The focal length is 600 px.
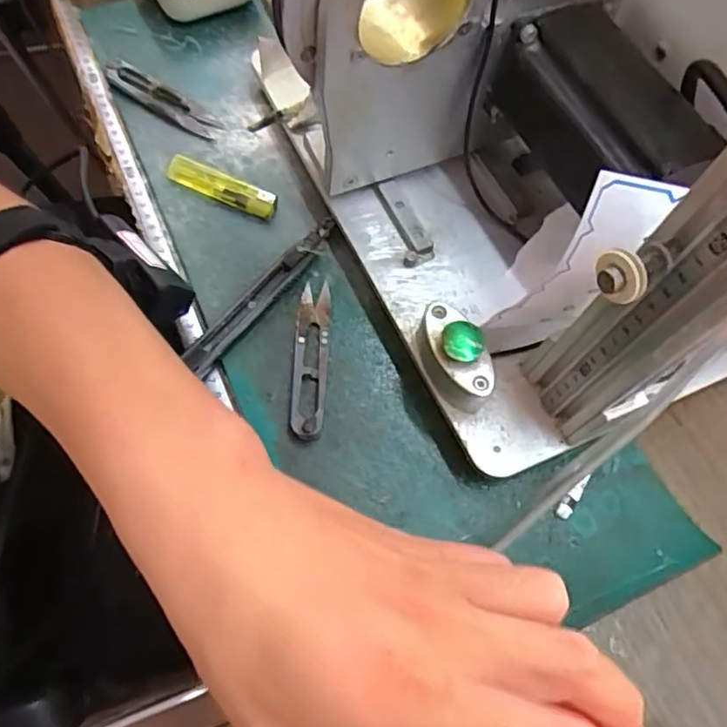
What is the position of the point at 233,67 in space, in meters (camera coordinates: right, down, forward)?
(-0.102, -0.231, 0.460)

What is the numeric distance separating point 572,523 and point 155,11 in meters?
0.482

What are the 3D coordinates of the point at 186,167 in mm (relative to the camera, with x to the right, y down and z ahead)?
(-121, -133, 398)

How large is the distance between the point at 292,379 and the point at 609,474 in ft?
0.608

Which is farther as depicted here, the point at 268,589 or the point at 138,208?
the point at 138,208

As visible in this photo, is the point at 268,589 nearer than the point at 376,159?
Yes

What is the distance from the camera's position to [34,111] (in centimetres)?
92.4

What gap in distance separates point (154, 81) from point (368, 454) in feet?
1.033

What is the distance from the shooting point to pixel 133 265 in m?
0.317

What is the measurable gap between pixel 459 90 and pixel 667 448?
0.765 ft

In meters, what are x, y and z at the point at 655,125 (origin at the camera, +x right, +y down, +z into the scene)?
(0.137, -0.113, 0.298)

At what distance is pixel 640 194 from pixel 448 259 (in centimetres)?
14.3

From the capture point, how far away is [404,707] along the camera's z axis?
169 millimetres

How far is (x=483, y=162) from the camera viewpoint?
15.96 inches

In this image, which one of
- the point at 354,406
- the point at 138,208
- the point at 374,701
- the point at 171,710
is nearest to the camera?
the point at 374,701

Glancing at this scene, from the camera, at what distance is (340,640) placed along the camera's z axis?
17.6cm

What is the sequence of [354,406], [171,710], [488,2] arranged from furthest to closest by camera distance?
[171,710], [354,406], [488,2]

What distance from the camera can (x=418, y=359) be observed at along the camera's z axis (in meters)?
0.351

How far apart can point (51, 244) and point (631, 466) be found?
32.4cm

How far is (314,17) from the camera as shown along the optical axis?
0.271 metres

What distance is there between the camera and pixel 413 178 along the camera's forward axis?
0.395m

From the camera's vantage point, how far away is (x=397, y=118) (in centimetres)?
34.1

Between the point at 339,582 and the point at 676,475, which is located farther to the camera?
the point at 676,475
